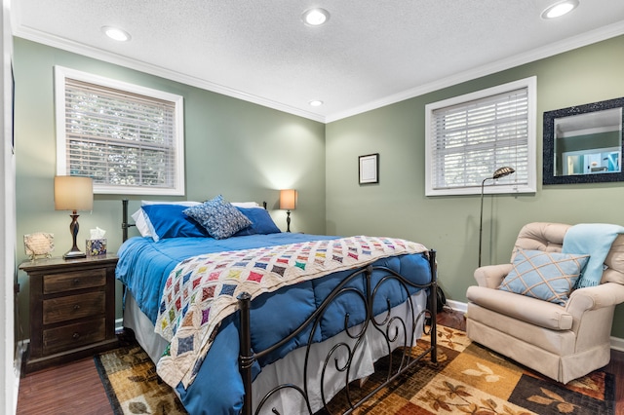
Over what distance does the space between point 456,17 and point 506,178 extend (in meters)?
1.60

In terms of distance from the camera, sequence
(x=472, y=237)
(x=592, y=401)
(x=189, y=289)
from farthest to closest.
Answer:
(x=472, y=237) > (x=592, y=401) > (x=189, y=289)

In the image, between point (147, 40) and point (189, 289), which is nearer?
point (189, 289)

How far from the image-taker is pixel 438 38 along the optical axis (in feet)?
8.32

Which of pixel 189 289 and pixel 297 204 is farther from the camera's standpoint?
pixel 297 204

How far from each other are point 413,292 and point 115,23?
303 centimetres

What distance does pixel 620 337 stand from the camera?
92.1 inches

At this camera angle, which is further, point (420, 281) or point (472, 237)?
point (472, 237)

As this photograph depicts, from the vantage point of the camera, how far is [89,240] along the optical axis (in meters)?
2.47

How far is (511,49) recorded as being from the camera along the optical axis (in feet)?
8.95

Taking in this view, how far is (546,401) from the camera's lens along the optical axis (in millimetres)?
1713

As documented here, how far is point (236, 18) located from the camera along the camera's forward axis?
7.43 ft

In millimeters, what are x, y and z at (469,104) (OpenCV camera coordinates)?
(1715, -1121, 3248)

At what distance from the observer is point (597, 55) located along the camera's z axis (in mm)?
2465

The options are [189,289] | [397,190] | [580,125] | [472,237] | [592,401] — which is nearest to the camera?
[189,289]

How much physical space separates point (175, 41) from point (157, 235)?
1.66 m

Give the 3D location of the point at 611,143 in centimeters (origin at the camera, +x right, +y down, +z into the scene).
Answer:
(241, -51, 240)

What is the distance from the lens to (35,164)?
95.3 inches

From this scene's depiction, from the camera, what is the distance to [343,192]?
4512 millimetres

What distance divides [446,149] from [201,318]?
323 centimetres

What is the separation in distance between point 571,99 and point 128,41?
3850 mm

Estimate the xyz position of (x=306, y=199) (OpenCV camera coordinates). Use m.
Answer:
(-0.08, -0.13, 4.50)

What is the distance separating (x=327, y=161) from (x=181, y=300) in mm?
3739
